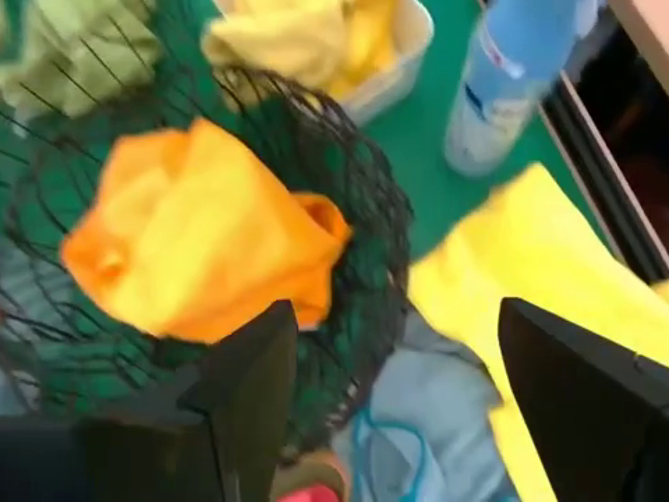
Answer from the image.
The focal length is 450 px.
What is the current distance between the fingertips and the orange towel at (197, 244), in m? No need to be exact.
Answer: ~0.22 meters
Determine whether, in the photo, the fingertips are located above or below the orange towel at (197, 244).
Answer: below
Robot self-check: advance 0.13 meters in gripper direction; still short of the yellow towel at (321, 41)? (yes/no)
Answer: yes
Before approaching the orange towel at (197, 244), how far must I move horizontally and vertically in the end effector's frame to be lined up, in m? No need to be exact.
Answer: left 0.11 meters; down 0.05 meters
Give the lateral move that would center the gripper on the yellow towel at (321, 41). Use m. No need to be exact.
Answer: left 0.04 meters
